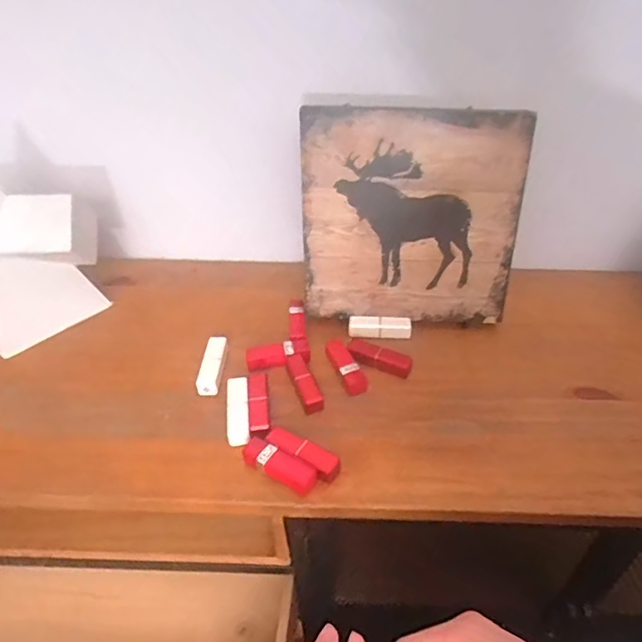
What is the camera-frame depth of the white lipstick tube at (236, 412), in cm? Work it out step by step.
Edges: (235, 377), (238, 448)
Real size across the line of sight ≈ 7.5 cm
Size in the image = √((238 - 235)² + (448 - 377)²) = 71 px
Focal length ≈ 500 px
Depth = focal length × real size / size in the image = 500 × 7.5 / 71 = 52.8 cm
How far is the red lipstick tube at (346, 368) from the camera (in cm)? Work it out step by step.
Edges: (332, 340), (361, 394)
Real size across the line of sight ≈ 7.2 cm
Size in the image = √((361 - 332)² + (394 - 340)²) = 61 px
Depth = focal length × real size / size in the image = 500 × 7.2 / 61 = 59.0 cm
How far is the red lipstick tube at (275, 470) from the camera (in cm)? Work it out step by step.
Edges: (245, 446), (315, 485)
Real size across the line of sight ≈ 7.7 cm
Size in the image = √((315 - 245)² + (485 - 446)²) = 80 px
Depth = focal length × real size / size in the image = 500 × 7.7 / 80 = 48.1 cm
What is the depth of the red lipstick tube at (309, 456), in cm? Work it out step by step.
Edges: (272, 427), (338, 474)
Real size across the line of sight ≈ 7.9 cm
Size in the image = √((338 - 272)² + (474 - 427)²) = 81 px
Depth = focal length × real size / size in the image = 500 × 7.9 / 81 = 48.8 cm
